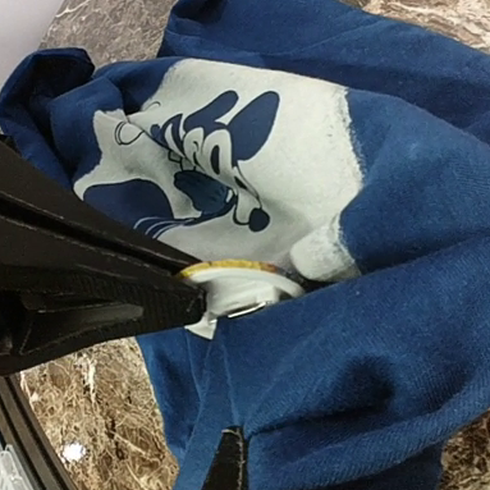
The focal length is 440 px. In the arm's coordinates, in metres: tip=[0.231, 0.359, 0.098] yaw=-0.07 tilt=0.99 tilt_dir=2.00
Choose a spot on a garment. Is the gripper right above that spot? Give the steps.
Garment: at (343, 146)
Spot straight below the gripper: (377, 415)
Error right in the image: about 0.023 m (measured parallel to the ground, though from here the point appears left of the landing spot)
Error up in the image: about 0.075 m
Image right, in the arm's axes = (cos(yaw), sin(yaw)) = (cos(-0.07), sin(-0.07)) = (0.998, -0.070)
Image up, in the arm's axes = (-sin(yaw), cos(yaw)) = (0.070, 0.998)
Move = error right * image right + error up * image up = 0.023 * (0.998, -0.070) + 0.075 * (0.070, 0.998) = (0.028, 0.073) m
Goal = tip + move = (0.231, 0.359) + (0.028, 0.073) = (0.259, 0.432) m
Length of the move = sqrt(0.028^2 + 0.073^2) = 0.078 m
Lined up (within 0.02 m)? 0.078 >= 0.02, so no
